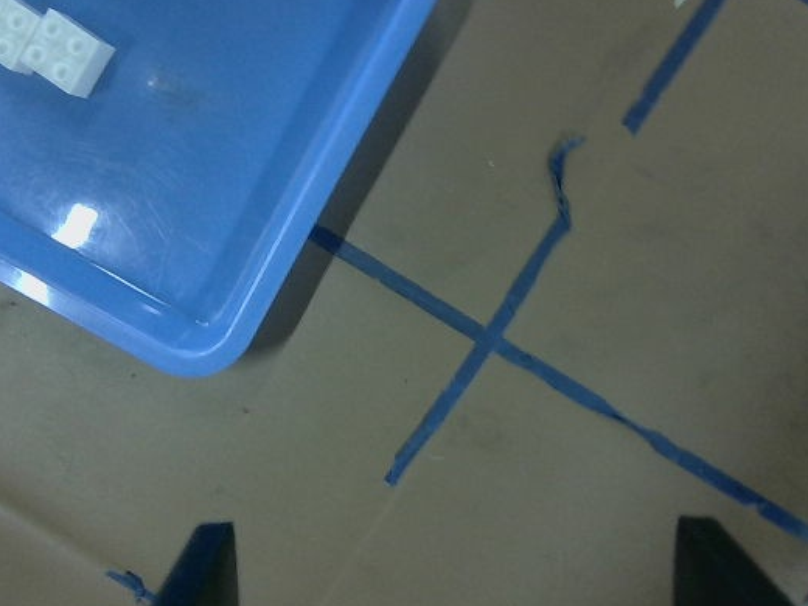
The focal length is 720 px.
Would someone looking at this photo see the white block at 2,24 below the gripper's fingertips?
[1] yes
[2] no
2

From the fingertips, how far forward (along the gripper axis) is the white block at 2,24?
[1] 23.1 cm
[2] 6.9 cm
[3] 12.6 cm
1

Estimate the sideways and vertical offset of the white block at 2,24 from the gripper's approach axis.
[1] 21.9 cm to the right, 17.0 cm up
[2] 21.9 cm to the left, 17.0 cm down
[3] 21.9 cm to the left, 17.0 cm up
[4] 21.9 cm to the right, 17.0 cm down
3

